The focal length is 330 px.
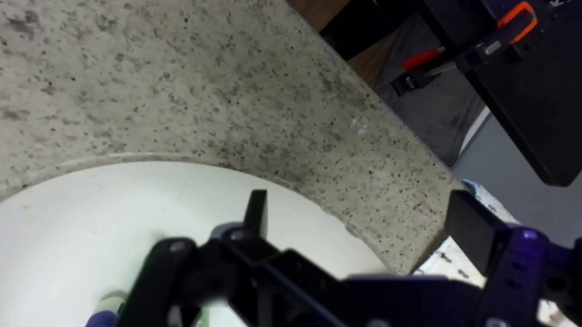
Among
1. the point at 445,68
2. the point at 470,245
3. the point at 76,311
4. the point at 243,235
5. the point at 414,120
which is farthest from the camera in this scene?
the point at 414,120

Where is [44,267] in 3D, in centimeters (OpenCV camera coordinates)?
(-22.4, 9.3, 30.0)

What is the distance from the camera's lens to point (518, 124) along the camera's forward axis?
1.206 ft

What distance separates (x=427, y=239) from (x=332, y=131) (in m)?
0.128

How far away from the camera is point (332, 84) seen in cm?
25.7

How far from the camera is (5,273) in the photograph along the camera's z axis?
290 mm

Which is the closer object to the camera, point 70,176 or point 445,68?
point 70,176

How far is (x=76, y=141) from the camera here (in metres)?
0.208

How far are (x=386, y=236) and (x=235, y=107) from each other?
0.527ft

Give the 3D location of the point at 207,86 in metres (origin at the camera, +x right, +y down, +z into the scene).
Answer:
(-0.060, -0.054, 0.230)

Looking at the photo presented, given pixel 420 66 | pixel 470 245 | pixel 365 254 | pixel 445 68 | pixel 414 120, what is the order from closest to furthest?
pixel 470 245 < pixel 365 254 < pixel 445 68 < pixel 420 66 < pixel 414 120

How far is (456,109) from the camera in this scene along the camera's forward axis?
1562 millimetres

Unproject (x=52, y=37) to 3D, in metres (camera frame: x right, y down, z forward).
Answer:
(-0.146, -0.077, 0.203)

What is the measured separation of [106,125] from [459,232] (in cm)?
21.1

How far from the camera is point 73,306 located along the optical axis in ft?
1.040

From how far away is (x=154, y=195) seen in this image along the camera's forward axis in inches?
8.88

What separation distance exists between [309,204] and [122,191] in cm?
13.1

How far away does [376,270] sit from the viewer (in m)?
0.281

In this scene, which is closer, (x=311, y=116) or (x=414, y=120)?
(x=311, y=116)

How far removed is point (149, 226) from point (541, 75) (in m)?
0.443

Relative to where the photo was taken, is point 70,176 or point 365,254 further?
point 365,254

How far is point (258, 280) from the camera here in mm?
94

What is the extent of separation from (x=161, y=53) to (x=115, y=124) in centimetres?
5.6
